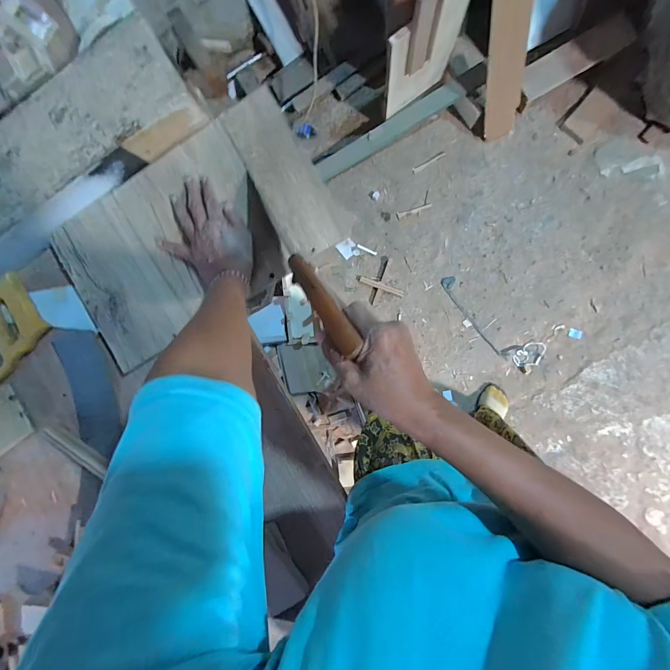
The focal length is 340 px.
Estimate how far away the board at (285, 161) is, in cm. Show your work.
Opposite edges: (234, 104), (328, 248)
True span ≈ 22.2 cm
Apparent span = √((328 - 234)² + (248 - 104)²) = 172 px
Depth = focal length × true span / apparent span = 340 × 22.2 / 172 = 43.9 cm
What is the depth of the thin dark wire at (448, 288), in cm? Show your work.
Opposite edges: (449, 276), (498, 355)
True span ≈ 31.6 cm
Apparent span = √((498 - 449)² + (355 - 276)²) = 93 px
Depth = focal length × true span / apparent span = 340 × 31.6 / 93 = 115.5 cm
